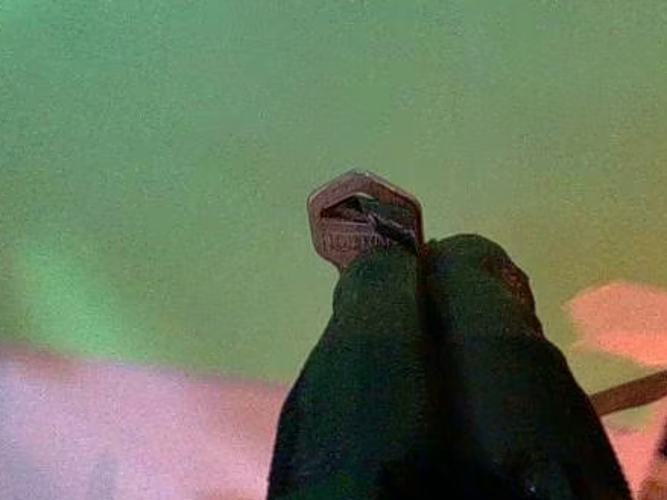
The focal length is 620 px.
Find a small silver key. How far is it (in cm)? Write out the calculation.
Pixel: (360, 213)
Edges: (311, 229), (419, 202)
Apparent size = √((419 - 311)² + (229 - 202)²) = 111 px
Real size ≈ 1.8 cm
Depth = focal length · real size / apparent size = 620 · 1.8 / 111 = 10.1 cm
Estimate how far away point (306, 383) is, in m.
0.06
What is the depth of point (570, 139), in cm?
17.9
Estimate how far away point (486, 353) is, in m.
0.06
